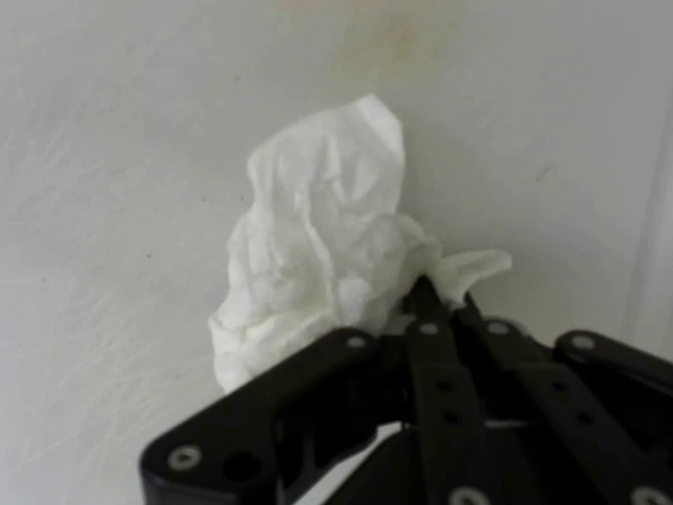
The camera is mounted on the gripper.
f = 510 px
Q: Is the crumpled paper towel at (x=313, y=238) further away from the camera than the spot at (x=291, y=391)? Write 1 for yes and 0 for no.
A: 1
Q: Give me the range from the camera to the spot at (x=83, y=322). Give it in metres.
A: 0.159 m.
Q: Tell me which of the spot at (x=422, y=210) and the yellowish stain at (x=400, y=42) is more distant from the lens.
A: The spot at (x=422, y=210).
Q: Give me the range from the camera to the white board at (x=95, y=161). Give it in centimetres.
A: 13.9 cm.
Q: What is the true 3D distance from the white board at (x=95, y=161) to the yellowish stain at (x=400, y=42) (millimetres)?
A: 89 mm.
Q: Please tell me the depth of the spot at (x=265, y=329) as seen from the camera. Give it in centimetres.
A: 15.4 cm.
